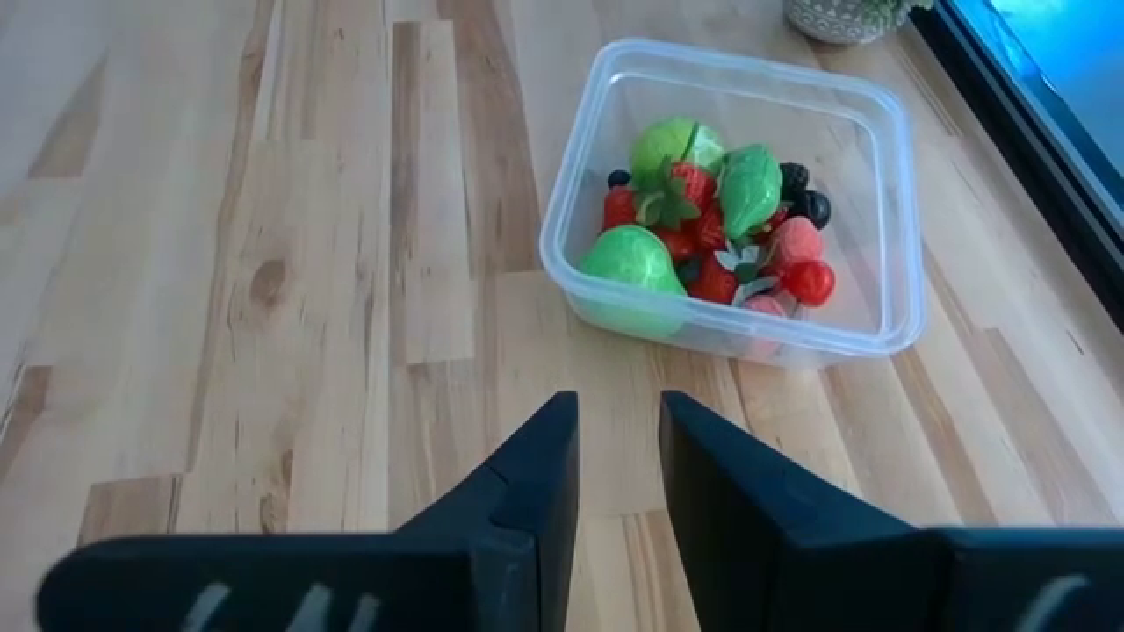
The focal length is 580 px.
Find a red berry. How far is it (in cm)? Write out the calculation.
Pixel: (810, 274)
Edge pixels: (807, 260), (807, 306)
Span in pixels = 306 - 260 = 46 px
True span: about 2.4 cm
Depth = focal length * true span / span in pixels = 580 * 2.4 / 46 = 30.3 cm
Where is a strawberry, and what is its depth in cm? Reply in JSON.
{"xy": [619, 199], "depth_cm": 31.8}
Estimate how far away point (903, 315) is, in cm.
25.4
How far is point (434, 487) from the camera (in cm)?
25.9
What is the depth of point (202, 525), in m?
0.244
